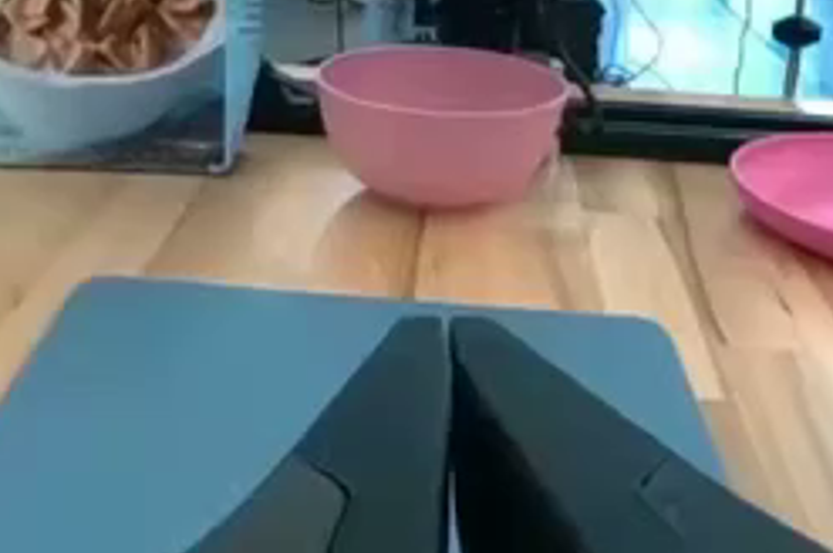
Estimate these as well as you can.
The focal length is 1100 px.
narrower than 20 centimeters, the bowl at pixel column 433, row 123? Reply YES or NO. YES.
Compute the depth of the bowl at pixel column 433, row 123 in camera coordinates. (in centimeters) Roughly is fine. 59
